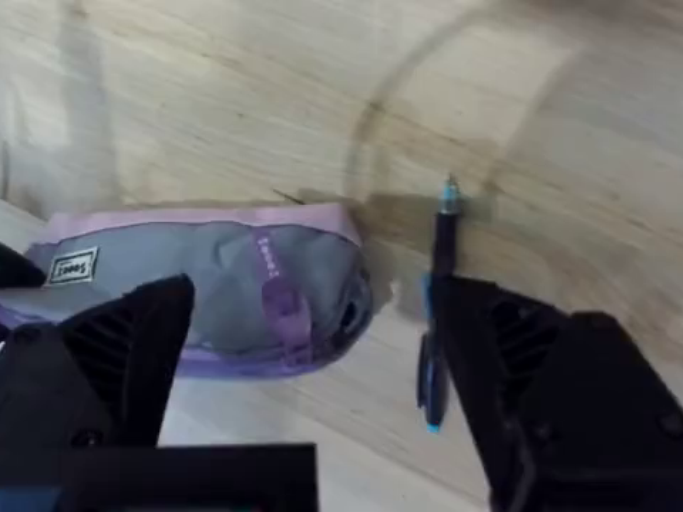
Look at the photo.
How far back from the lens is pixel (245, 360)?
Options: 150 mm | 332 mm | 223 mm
223 mm

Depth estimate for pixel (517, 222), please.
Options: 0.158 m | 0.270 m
0.270 m

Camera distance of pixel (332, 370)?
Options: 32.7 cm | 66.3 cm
32.7 cm

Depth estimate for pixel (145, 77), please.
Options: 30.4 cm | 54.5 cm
30.4 cm

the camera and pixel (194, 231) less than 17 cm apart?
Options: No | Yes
No

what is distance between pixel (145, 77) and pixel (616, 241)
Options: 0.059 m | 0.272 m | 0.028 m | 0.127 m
0.272 m

